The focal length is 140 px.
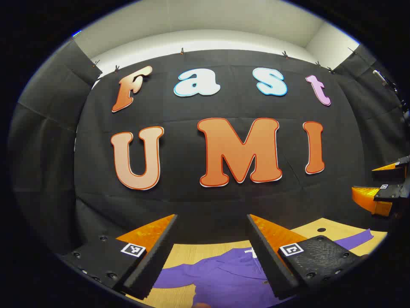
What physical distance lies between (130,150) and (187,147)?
0.311 meters

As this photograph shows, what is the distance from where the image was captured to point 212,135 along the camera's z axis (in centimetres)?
59.1

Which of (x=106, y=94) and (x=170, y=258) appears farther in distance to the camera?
(x=106, y=94)

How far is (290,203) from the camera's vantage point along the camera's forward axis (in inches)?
22.52

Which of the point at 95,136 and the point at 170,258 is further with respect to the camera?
the point at 95,136

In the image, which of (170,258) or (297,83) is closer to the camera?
(170,258)

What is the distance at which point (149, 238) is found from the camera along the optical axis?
0.085 meters

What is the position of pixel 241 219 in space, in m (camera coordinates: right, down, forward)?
(0.178, 0.368, 0.592)

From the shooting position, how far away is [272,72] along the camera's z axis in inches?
24.68

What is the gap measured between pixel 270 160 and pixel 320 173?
0.374 metres

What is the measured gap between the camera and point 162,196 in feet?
1.969

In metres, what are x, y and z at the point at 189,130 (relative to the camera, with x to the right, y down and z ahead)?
(-0.069, -0.122, 0.605)

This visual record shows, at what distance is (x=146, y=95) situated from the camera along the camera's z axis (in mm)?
653

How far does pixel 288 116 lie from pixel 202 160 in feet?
1.695

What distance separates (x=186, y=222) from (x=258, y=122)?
653mm

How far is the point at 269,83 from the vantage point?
0.618 metres

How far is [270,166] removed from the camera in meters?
0.572

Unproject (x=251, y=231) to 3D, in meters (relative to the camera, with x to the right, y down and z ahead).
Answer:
(0.047, 0.090, 0.112)

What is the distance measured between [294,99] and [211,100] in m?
0.491

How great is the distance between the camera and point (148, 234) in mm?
93

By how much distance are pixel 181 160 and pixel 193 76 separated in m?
0.543
